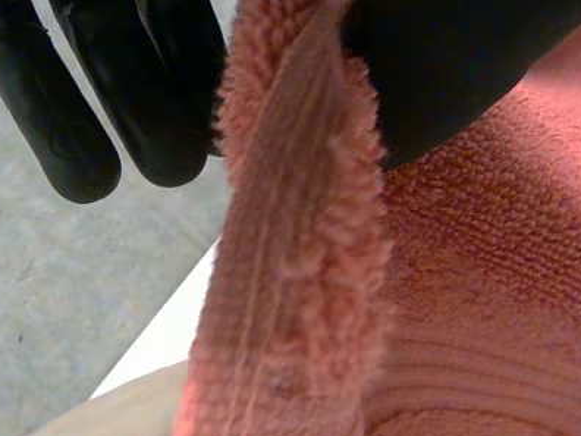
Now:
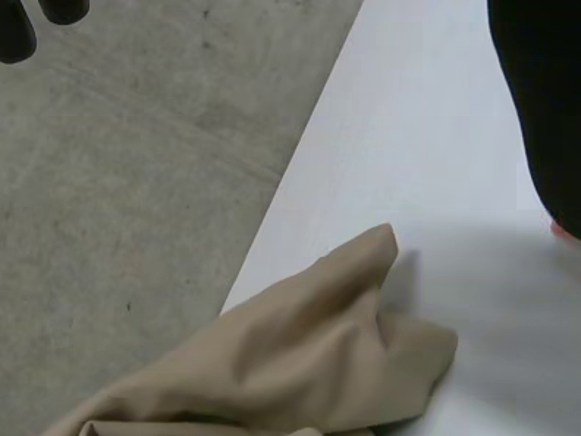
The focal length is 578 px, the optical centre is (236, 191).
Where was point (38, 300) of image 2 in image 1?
out of view
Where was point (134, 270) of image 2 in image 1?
[37, 302]
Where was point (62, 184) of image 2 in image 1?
out of view
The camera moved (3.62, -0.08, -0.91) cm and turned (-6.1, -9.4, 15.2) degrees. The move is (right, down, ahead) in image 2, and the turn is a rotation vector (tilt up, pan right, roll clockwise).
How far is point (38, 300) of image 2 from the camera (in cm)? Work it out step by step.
Same point in image 1: out of view, so can't triangulate
Depth ≈ 62.3 cm
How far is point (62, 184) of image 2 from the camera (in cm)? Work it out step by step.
Same point in image 1: out of view, so can't triangulate
Depth ≈ 63.1 cm
